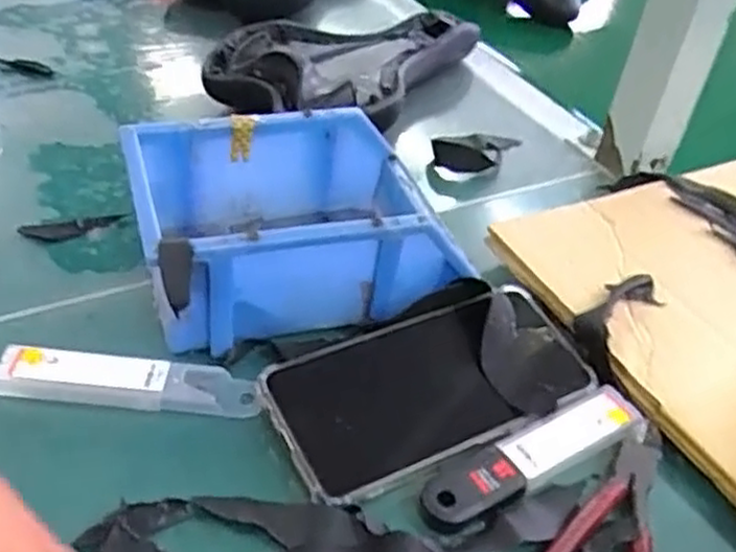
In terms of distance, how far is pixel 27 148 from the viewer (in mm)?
544

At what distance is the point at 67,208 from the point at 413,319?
9.39 inches

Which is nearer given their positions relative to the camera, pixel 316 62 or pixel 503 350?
pixel 503 350

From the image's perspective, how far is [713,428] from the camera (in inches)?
15.71

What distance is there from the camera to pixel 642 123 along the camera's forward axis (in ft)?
1.824

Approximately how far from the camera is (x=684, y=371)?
425mm

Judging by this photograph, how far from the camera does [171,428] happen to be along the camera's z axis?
0.386 m

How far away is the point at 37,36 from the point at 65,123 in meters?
0.157

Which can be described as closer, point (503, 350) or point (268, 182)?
point (503, 350)

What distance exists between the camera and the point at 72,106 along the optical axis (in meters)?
0.610

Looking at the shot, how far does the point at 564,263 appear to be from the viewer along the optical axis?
18.42 inches

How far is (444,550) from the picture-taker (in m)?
0.341

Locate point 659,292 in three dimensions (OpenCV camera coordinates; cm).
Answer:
(17.3, 1.0, 46.8)

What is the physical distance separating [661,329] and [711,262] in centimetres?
8.7

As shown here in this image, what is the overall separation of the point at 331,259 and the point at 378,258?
26mm

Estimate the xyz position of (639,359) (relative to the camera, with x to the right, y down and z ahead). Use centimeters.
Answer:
(14.6, 4.5, 42.5)

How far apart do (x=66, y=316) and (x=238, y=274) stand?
0.373ft

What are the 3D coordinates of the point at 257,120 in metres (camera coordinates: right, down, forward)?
(-0.064, -0.090, 0.455)

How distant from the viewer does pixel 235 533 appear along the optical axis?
0.339 m

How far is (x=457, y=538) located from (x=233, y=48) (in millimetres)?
420

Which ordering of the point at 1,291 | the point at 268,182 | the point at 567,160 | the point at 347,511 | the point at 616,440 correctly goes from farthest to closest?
the point at 567,160 > the point at 268,182 > the point at 1,291 > the point at 616,440 > the point at 347,511

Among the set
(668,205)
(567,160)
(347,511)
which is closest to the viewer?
(347,511)

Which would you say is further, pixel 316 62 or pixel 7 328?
pixel 316 62
